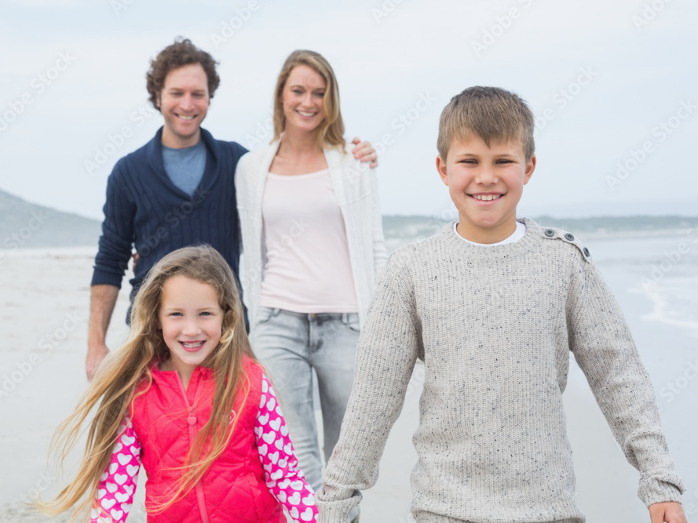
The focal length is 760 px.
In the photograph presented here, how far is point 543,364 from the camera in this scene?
5.69 ft

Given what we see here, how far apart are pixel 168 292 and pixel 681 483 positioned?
1.43 metres

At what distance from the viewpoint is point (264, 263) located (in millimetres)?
3069

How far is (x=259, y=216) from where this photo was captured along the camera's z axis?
2.99 m

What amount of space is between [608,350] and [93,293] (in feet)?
7.02

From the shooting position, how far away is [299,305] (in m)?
2.92

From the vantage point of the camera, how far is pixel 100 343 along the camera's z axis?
3.04m

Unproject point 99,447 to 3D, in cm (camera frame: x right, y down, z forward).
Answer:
(-68, 51, 206)

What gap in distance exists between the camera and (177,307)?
2191 mm

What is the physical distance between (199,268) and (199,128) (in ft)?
3.66

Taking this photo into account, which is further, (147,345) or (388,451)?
(388,451)

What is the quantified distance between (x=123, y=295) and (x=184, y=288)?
378 inches

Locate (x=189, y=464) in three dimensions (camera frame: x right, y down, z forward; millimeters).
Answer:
(-433, 552, 2050)

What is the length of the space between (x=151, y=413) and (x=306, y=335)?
3.00 ft

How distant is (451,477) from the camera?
172 cm

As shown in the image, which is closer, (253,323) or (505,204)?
(505,204)

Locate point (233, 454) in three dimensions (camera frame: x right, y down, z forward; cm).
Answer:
(-32, 54, 211)

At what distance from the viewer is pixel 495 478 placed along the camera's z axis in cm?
169

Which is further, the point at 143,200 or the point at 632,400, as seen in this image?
the point at 143,200

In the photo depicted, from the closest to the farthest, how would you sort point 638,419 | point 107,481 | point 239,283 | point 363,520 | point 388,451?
point 638,419 → point 107,481 → point 239,283 → point 363,520 → point 388,451

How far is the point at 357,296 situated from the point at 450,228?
1.12m

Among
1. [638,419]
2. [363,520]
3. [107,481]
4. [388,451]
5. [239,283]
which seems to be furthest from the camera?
[388,451]

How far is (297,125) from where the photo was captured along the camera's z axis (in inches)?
120
